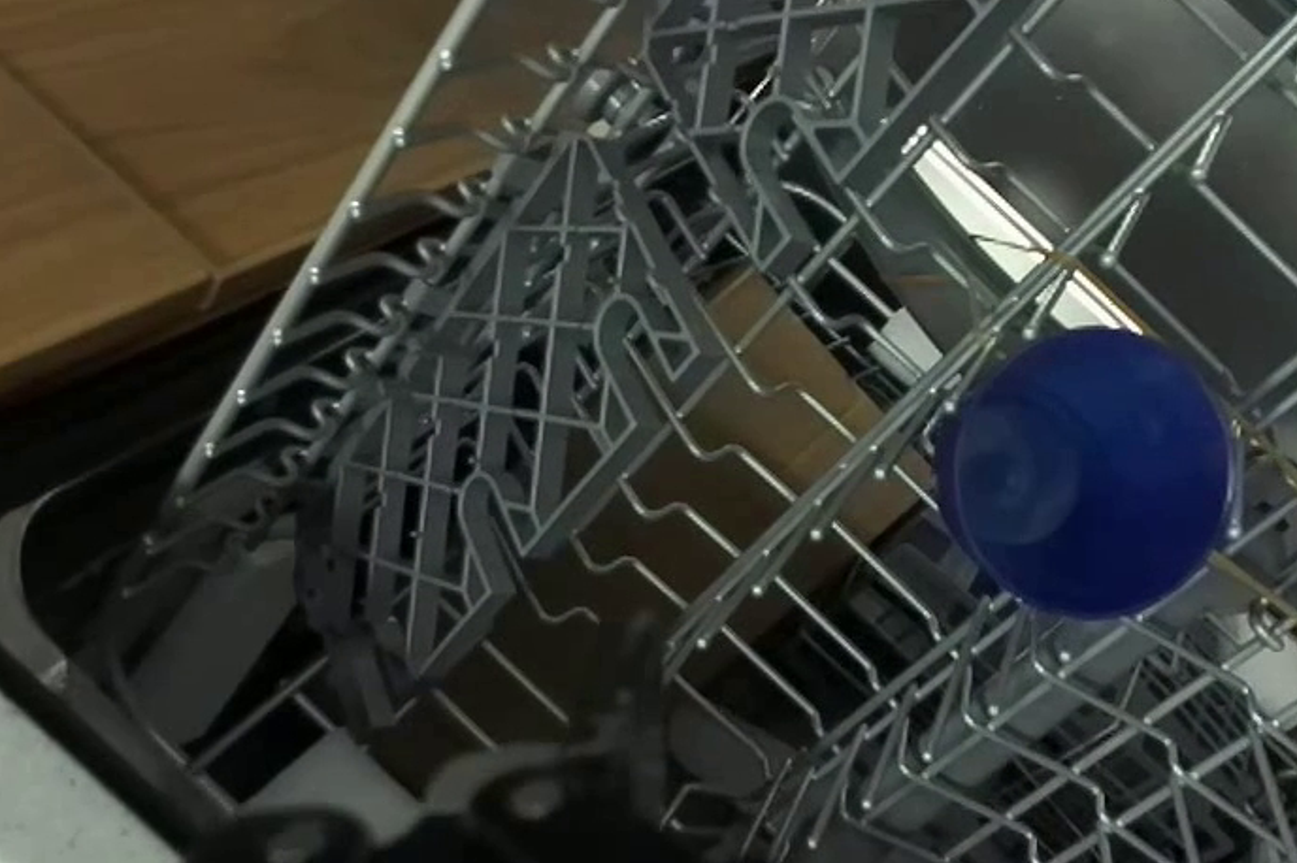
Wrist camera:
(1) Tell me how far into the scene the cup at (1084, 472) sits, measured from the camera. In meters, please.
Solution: 0.377 meters, roughly.
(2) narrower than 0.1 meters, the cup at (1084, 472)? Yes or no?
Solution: Yes
